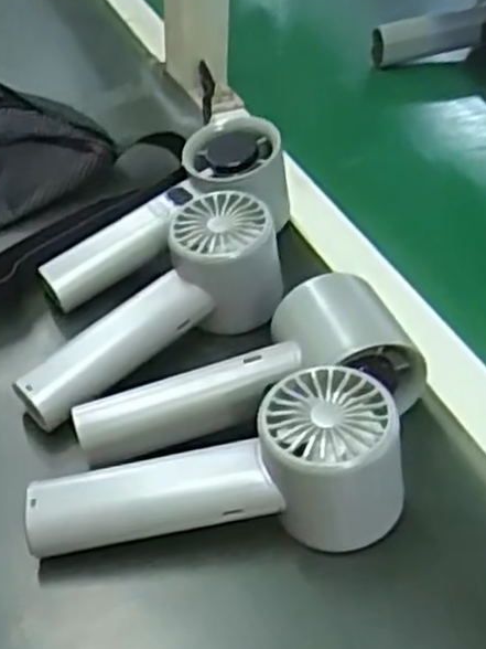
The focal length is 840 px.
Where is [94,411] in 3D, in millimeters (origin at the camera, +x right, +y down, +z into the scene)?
(-68, 40, 377)

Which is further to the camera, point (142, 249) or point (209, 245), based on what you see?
point (142, 249)

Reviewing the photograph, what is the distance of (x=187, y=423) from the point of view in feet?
1.244

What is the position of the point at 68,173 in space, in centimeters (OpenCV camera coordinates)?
(-11.7, -10.1, 55.1)

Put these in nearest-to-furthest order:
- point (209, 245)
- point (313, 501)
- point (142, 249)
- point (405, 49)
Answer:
point (313, 501), point (209, 245), point (142, 249), point (405, 49)

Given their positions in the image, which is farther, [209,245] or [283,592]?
[209,245]

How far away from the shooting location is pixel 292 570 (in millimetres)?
354

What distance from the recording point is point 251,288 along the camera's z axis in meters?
0.438

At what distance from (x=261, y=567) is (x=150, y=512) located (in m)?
0.053

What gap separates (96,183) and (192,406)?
0.213m

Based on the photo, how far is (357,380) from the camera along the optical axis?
1.142ft

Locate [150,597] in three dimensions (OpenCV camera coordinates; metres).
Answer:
(-0.039, 0.114, 0.347)

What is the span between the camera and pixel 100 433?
374 millimetres

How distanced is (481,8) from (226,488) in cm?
52.2

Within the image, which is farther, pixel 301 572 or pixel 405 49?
pixel 405 49

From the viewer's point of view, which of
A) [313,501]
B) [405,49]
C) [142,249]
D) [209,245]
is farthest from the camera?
[405,49]

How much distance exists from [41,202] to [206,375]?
0.220 meters

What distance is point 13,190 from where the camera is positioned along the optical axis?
548mm

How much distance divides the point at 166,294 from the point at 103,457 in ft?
0.318

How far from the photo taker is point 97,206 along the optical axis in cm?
50.3

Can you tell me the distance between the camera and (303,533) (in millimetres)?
351

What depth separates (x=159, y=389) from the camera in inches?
15.00
